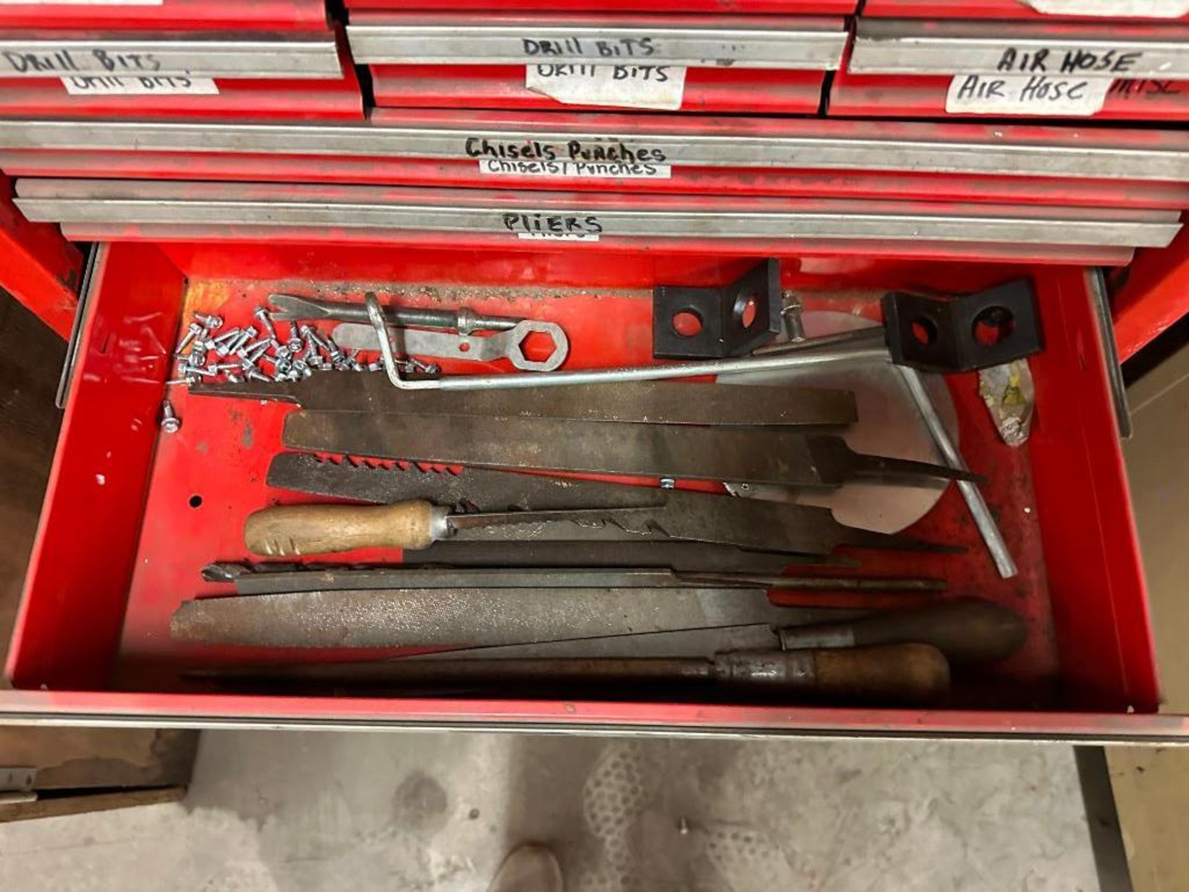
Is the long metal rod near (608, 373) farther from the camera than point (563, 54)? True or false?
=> true
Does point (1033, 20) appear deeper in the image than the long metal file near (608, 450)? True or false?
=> false
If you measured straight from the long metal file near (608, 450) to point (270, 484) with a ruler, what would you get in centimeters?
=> approximately 19.5 cm
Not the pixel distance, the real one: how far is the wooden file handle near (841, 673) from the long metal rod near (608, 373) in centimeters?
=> approximately 20.6 cm
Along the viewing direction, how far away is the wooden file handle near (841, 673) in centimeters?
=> approximately 52.7 cm
